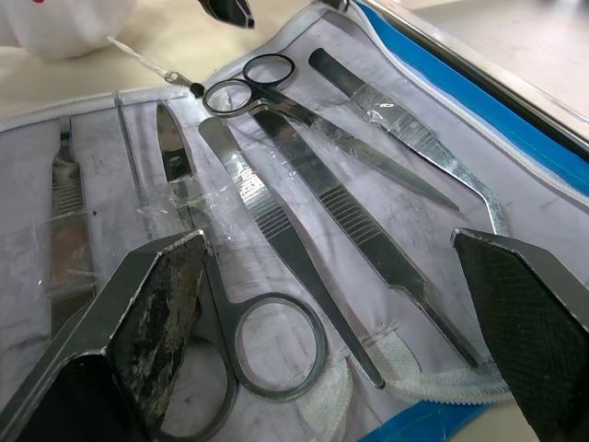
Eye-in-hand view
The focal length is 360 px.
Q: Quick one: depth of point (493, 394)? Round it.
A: ~8 centimeters
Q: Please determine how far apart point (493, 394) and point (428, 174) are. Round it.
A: ~7 centimeters
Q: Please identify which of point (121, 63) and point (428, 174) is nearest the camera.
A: Point (428, 174)
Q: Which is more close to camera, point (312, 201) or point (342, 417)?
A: Point (342, 417)
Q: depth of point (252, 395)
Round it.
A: ~8 centimeters
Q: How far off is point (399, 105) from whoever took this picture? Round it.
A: ~14 centimeters
